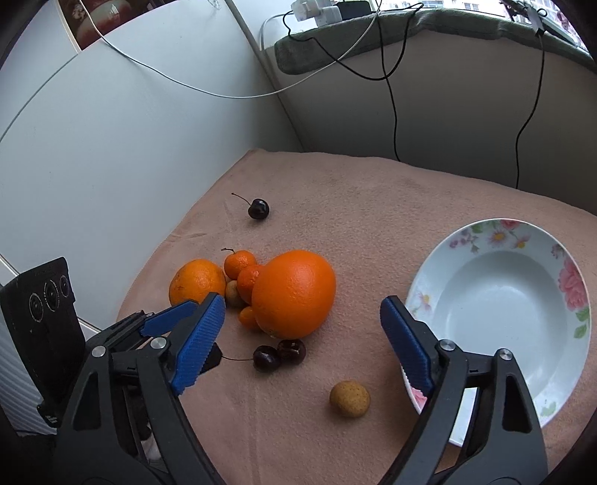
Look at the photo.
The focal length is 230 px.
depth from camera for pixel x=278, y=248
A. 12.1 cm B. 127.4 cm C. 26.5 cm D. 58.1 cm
C. 26.5 cm
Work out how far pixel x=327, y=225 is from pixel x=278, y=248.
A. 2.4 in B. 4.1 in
A. 2.4 in
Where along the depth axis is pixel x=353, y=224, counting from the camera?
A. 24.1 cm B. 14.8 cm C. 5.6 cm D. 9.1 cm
A. 24.1 cm
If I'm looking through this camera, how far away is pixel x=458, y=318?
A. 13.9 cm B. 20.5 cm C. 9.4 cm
A. 13.9 cm
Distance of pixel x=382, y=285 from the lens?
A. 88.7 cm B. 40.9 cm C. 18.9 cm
C. 18.9 cm
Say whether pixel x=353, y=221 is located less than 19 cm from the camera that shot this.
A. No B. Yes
A. No
